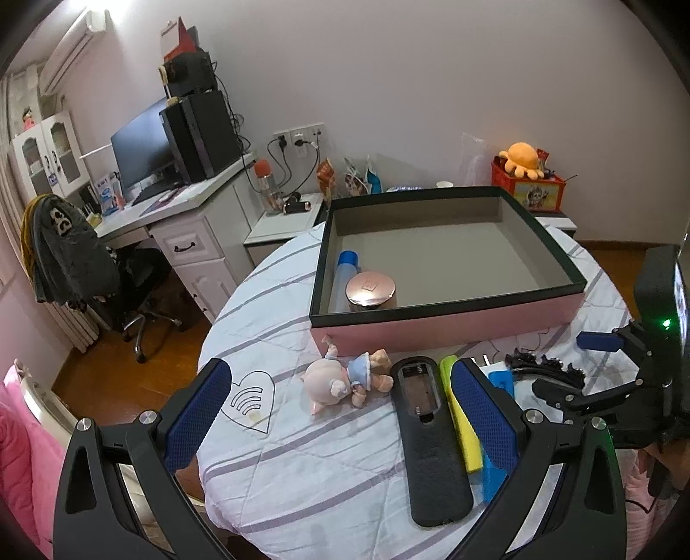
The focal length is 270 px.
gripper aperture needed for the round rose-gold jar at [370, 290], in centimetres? The round rose-gold jar at [370, 290] measures 4.4 centimetres across.
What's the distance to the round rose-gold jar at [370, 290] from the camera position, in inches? The round rose-gold jar at [370, 290] is at a depth of 9.4 inches.
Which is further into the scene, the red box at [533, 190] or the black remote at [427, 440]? Between the red box at [533, 190] and the black remote at [427, 440], the more distant from the lens is the red box.
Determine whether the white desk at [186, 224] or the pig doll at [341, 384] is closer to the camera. Between the white desk at [186, 224] and the pig doll at [341, 384], the one that comes first in depth is the pig doll.
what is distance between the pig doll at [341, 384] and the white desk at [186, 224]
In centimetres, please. The segment joining the pig doll at [341, 384] and the white desk at [186, 224] has a length of 88.8 centimetres.
